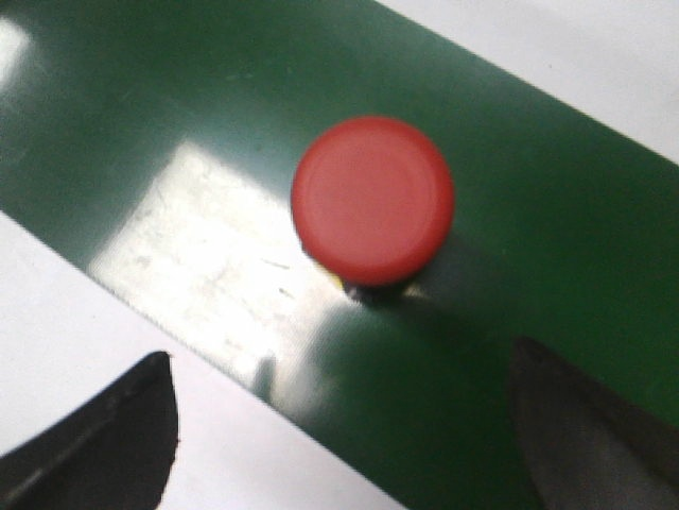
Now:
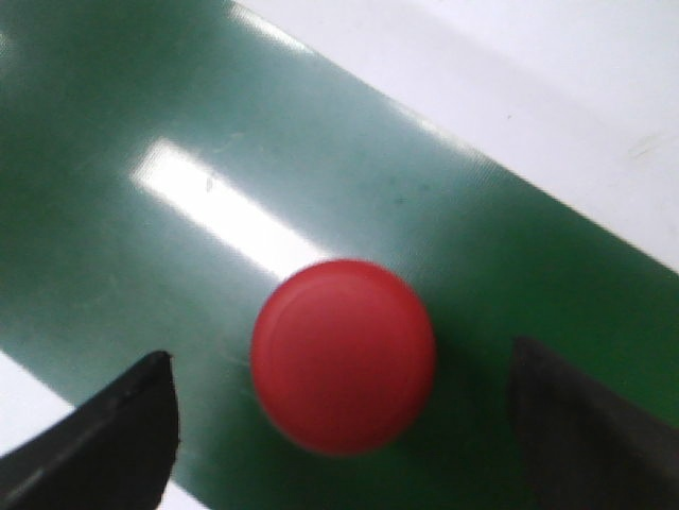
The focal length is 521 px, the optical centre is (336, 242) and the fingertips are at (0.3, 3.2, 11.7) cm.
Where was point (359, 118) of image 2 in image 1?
[384, 41]
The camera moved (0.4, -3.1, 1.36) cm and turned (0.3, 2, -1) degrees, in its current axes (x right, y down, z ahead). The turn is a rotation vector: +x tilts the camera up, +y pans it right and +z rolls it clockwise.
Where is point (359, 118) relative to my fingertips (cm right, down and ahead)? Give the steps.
Same point in image 1: (384, 41)
Lens distortion: small
Corrected for the turn = (384, 41) rotated by (-0.3, -2, 1) degrees = (369, 45)
Shift in y = 45 - 118 = -73 px
Pixels from centre = 45 - 242 = -197 px
Depth = (focal length × move down - pixels from centre × move ahead) / shift = (521 × (-3.1) - (-197) × 1.36) / (-73) = (-1615.1 - (-267.92)) / (-73) = -1347.18 / (-73) = 18.5 cm
Right of the camera = (x - centre x) × depth / focal length = (359 - 336) × 18.5 / 521 = 0.8 cm
Down from the camera = (y - centre y) × depth / focal length = (118 - 242) × 18.5 / 521 = -4.4 cm
Offset = (right, down, depth) - fingertips = (0.8, -4.4, 18.5) - (0.3, 3.2, 11.7) = (0.5, -7.6, 6.8) cm
Between the fingers? no
